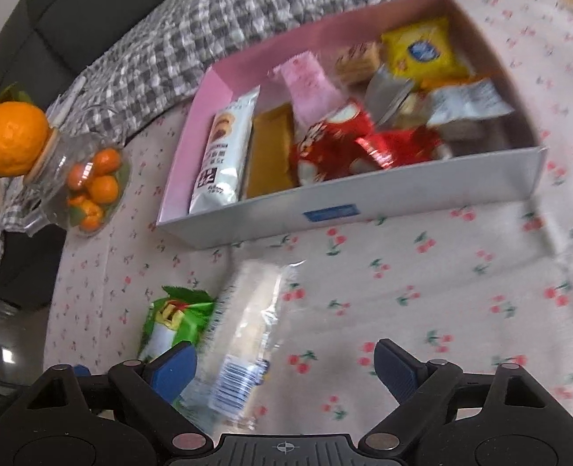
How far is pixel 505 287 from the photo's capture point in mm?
141

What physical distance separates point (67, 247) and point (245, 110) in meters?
0.351

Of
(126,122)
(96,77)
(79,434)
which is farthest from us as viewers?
(96,77)

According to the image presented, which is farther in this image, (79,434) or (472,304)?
(472,304)

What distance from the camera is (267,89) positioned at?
309 mm

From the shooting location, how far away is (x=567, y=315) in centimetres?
11.7

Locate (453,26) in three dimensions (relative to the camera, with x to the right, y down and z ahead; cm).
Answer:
(13.8, -17.8, 21.2)

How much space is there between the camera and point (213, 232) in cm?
22.8

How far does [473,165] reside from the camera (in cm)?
13.9

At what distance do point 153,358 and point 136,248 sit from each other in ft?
0.535

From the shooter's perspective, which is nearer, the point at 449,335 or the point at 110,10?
the point at 449,335

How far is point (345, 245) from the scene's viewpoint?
19.7cm

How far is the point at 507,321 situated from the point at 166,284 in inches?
10.00

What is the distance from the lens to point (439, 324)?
5.94 inches

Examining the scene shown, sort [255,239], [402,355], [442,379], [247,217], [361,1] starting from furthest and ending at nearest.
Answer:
[361,1]
[255,239]
[247,217]
[402,355]
[442,379]

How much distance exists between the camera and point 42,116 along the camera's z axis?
0.964 ft

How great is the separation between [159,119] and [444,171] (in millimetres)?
358

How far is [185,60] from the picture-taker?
0.343 metres

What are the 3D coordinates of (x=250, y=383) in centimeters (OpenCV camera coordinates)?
(-1.9, 8.0, 16.3)

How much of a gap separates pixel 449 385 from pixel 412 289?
9.7cm

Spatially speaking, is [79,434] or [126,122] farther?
[126,122]

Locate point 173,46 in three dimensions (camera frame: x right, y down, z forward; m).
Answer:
(-0.139, -0.237, 0.349)

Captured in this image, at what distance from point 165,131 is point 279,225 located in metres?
0.249
